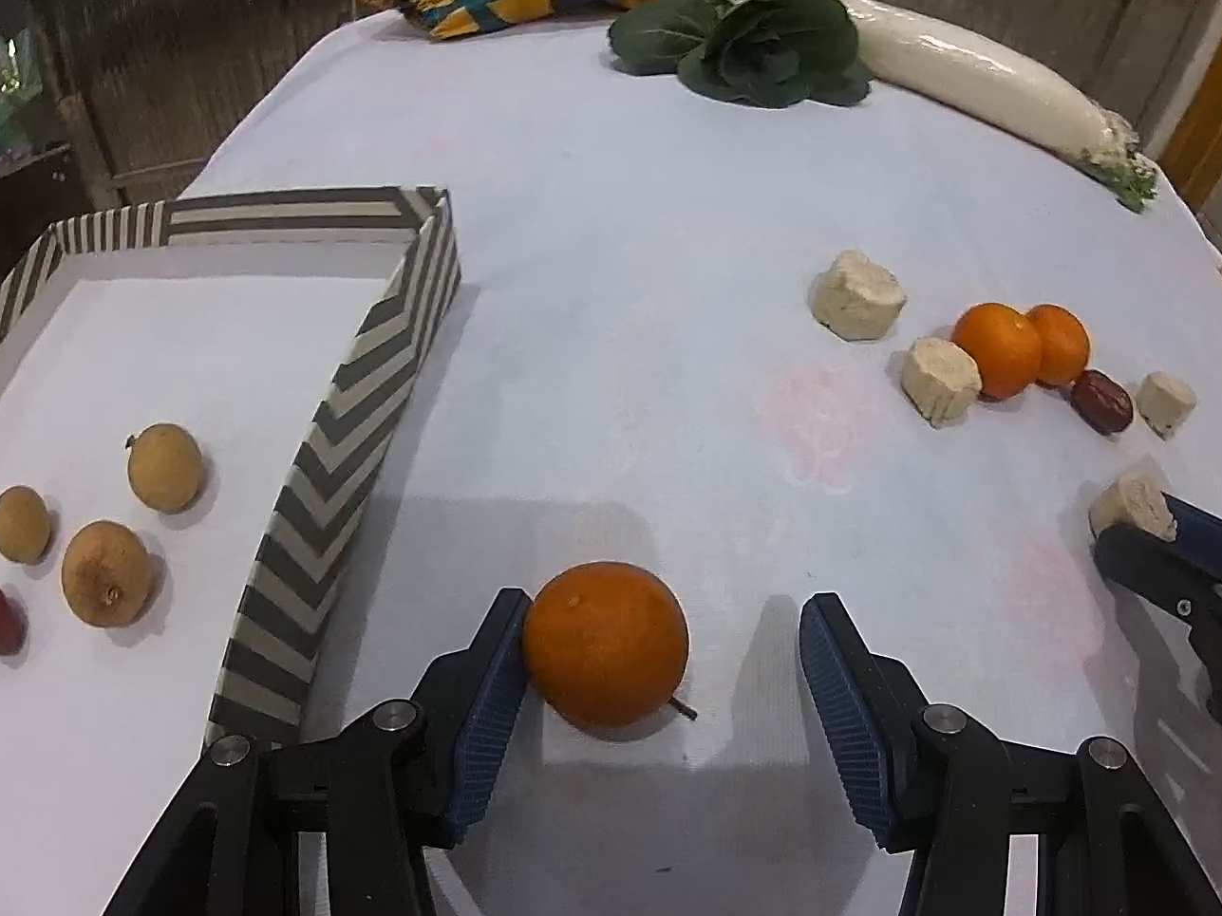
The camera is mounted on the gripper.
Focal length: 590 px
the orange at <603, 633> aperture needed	3.1 cm
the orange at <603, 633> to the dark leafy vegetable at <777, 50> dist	35.7 cm
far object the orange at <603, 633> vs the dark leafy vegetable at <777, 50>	The dark leafy vegetable
